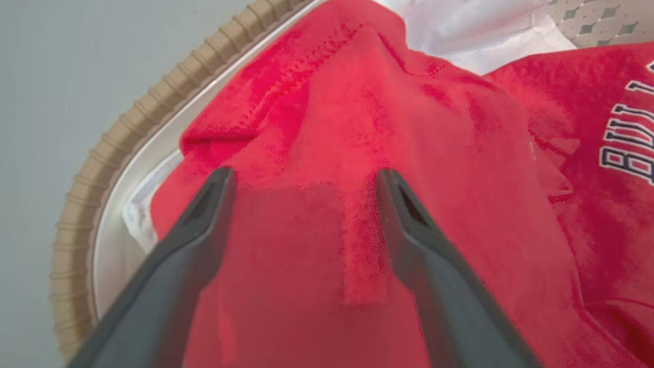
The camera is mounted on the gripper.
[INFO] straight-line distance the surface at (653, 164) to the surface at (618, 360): 9 centimetres.
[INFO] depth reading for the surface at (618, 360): 13 centimetres.
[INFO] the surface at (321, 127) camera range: 11 centimetres.
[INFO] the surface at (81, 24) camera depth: 27 centimetres.
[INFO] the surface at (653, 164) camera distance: 16 centimetres.
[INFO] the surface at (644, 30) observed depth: 18 centimetres.
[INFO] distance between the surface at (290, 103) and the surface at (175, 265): 6 centimetres.
